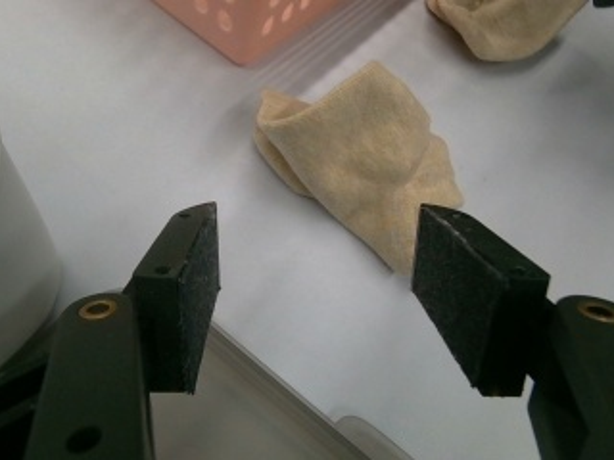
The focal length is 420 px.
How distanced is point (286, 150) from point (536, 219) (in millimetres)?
137

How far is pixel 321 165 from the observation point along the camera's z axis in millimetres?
166

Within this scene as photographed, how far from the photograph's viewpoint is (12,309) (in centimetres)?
11.0

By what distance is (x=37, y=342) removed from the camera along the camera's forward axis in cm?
12.8

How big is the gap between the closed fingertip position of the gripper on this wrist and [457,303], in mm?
40

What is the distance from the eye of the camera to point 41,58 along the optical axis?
18.1 cm

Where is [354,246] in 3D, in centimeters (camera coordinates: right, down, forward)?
(2.0, 0.7, 18.3)

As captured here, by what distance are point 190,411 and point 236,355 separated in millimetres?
24

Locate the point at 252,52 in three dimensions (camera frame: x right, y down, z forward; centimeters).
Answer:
(-2.7, -8.7, 20.2)

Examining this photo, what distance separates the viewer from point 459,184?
0.214 m

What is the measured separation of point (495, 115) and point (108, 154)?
0.206 metres

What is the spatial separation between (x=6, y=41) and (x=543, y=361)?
0.234 m

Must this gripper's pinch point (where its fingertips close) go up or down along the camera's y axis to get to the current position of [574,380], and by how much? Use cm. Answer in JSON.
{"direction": "down", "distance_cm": 2.0}

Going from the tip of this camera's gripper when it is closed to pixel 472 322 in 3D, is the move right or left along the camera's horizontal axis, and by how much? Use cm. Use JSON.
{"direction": "right", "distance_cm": 3.0}

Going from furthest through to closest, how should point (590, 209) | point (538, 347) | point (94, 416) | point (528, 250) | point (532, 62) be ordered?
point (532, 62), point (590, 209), point (528, 250), point (538, 347), point (94, 416)

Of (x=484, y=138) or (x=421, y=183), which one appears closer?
(x=421, y=183)

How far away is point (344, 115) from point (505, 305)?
3.99 inches

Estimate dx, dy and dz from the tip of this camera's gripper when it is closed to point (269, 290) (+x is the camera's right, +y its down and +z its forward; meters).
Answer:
(-0.016, 0.022, 0.052)

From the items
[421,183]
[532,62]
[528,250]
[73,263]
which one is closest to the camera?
[73,263]

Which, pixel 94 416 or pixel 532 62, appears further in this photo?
pixel 532 62

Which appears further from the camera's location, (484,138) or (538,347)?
(484,138)

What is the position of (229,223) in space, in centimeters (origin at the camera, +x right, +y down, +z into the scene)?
(-3.3, -0.3, 17.2)

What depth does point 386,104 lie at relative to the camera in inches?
6.29

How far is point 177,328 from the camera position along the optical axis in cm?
7.3

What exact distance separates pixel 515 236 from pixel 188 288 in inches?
7.08

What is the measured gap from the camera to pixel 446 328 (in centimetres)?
9.4

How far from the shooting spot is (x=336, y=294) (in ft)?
0.562
